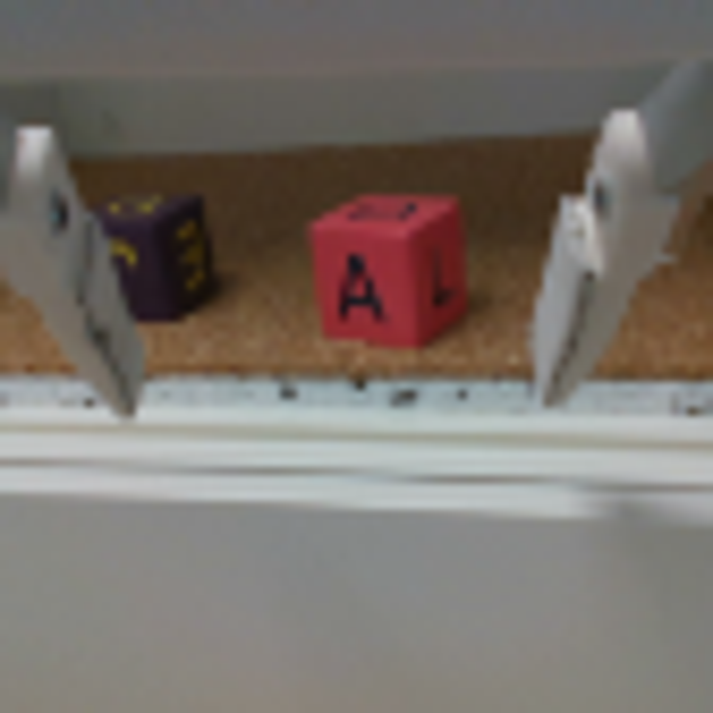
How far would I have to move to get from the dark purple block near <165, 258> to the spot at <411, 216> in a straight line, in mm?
Close to 86 mm.
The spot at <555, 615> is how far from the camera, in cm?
About 20.5 cm.
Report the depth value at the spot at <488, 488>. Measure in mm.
214 mm from the camera.
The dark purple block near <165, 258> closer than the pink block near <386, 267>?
no
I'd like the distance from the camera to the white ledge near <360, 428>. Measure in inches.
The white ledge near <360, 428> sits about 9.6 in away.
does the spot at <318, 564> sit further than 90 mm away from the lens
yes
